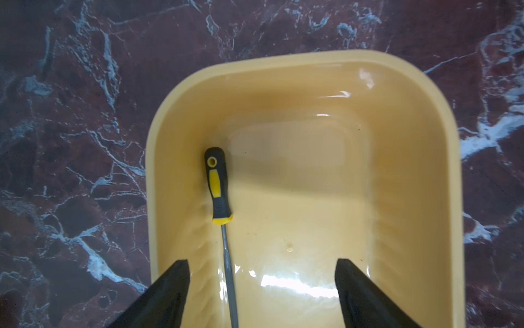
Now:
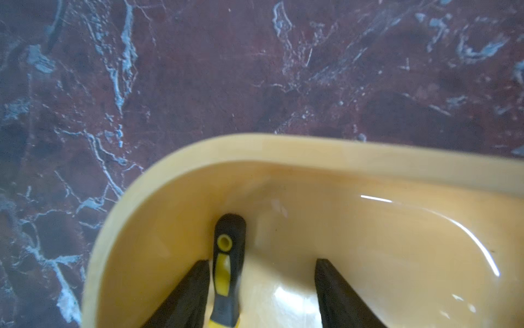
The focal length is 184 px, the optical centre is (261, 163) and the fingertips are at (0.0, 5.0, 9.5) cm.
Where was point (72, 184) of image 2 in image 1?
[83, 172]
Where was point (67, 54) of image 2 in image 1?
[60, 77]
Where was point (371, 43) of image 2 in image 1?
[265, 29]
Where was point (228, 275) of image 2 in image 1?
[218, 182]
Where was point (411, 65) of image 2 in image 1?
[289, 37]
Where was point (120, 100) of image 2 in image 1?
[111, 100]
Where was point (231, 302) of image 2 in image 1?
[224, 201]
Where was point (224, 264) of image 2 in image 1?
[214, 176]
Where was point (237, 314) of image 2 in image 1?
[230, 211]
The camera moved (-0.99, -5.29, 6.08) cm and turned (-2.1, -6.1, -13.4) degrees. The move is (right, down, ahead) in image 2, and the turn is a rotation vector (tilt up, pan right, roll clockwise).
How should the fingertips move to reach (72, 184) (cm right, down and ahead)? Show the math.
In image 1: (83, 172)
Lens distortion: small
Without the rotation = (83, 172) rotated by (2.1, 6.1, 13.4) degrees = (120, 129)
Shift in y = 129 - 184 = -55 px
Pixels from centre = 129 - 163 = -34 px
Depth = (focal length * move down - pixels from centre * move ahead) / shift = (184 * (-5.29) - (-34) * 6.08) / (-55) = (-973.36 - (-206.72)) / (-55) = -766.64 / (-55) = 13.9 cm
Right of the camera = (x - centre x) * depth / focal length = (72 - 261) * 13.9 / 184 = -14.3 cm
Down from the camera = (y - centre y) * depth / focal length = (184 - 163) * 13.9 / 184 = 1.6 cm
Offset = (right, down, depth) - fingertips = (-14.3, 1.6, 13.9) - (0.0, 5.0, 9.5) = (-14.3, -3.4, 4.4) cm
Would closing now pinch that exact spot? no
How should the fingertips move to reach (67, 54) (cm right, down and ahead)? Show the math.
In image 1: (60, 77)
Lens distortion: small
Without the rotation = (60, 77) rotated by (2.1, 6.1, 13.4) degrees = (118, 38)
Shift in x = 118 - 67 = 51 px
Pixels from centre = 118 - 261 = -143 px
Depth = (focal length * move right - pixels from centre * move ahead) / shift = (184 * (-0.99) - (-143) * 6.08) / 51 = (-182.16 - (-869.44)) / 51 = 687.28 / 51 = 13.5 cm
Right of the camera: about -14.4 cm
Down from the camera: about -7.5 cm
Offset = (right, down, depth) - fingertips = (-14.4, -7.5, 13.5) - (0.0, 5.0, 9.5) = (-14.4, -12.5, 4.0) cm
Would closing now pinch that exact spot? no
